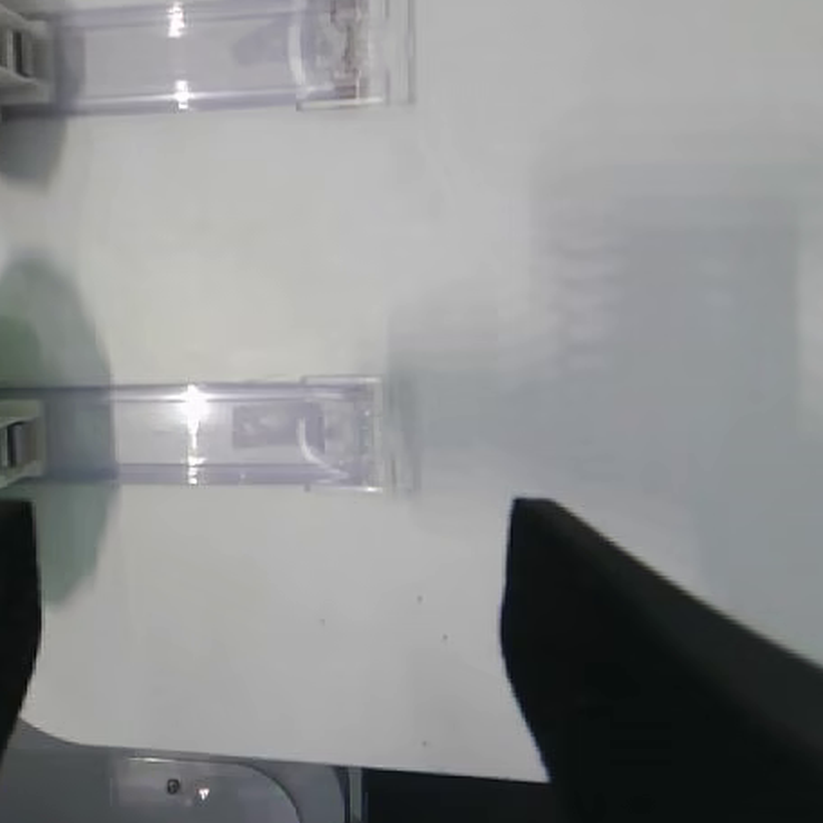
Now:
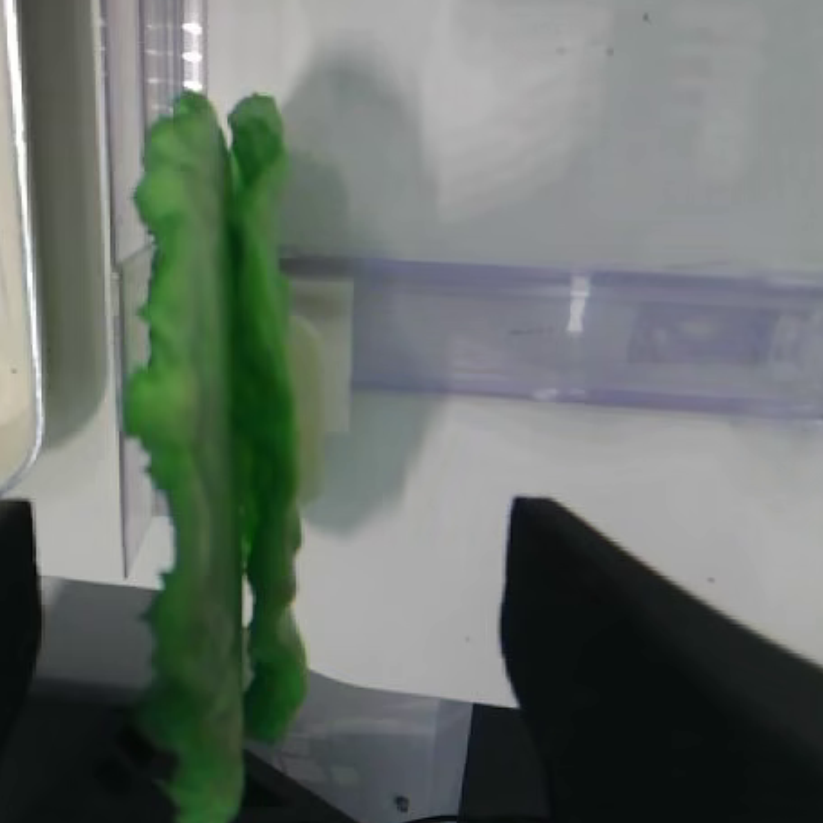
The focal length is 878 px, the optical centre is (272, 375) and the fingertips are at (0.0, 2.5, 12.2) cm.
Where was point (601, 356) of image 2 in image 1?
[215, 445]
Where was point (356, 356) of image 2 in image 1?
[51, 456]
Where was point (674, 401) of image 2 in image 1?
[267, 476]
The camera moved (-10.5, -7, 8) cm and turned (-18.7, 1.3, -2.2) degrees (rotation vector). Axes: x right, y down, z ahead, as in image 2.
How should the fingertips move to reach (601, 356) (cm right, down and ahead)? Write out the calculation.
Same point in image 1: (215, 445)
Lens distortion: small
Corrected for the turn = (215, 445) rotated by (18.7, -1.3, 2.2) degrees = (196, 151)
Disparity in x = 196 - 601 = -405 px
Pixels from centre = 196 - 272 = -76 px
Depth = (focal length * move right - pixels from centre * move ahead) / disparity = (878 * (-10.5) - (-76) * 8) / (-405) = (-9219 - (-608)) / (-405) = -8611 / (-405) = 21.3 cm
Right of the camera = (x - centre x) * depth / focal length = (601 - 272) * 21.3 / 878 = 8.0 cm
Down from the camera = (y - centre y) * depth / focal length = (356 - 375) * 21.3 / 878 = -0.5 cm
From the fingertips = (right, down, depth) - fingertips = (8.0, -0.5, 21.3) - (0.0, 2.5, 12.2) = (8.0, -3.0, 9.1) cm
Between the fingers? no
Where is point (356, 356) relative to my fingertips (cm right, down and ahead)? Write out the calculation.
Same point in image 1: (51, 456)
Lens distortion: small
Corrected for the turn = (51, 456) rotated by (18.7, -1.3, 2.2) degrees = (26, 156)
Disparity in x = 26 - 356 = -330 px
Pixels from centre = 26 - 272 = -246 px
Depth = (focal length * move right - pixels from centre * move ahead) / disparity = (878 * (-10.5) - (-246) * 8) / (-330) = (-9219 - (-1968)) / (-330) = -7251 / (-330) = 22.0 cm
Right of the camera = (x - centre x) * depth / focal length = (356 - 272) * 22.0 / 878 = 2.1 cm
Down from the camera = (y - centre y) * depth / focal length = (356 - 375) * 22.0 / 878 = -0.5 cm
From the fingertips = (right, down, depth) - fingertips = (2.1, -0.5, 22.0) - (0.0, 2.5, 12.2) = (2.1, -3.0, 9.8) cm
Between the fingers? no
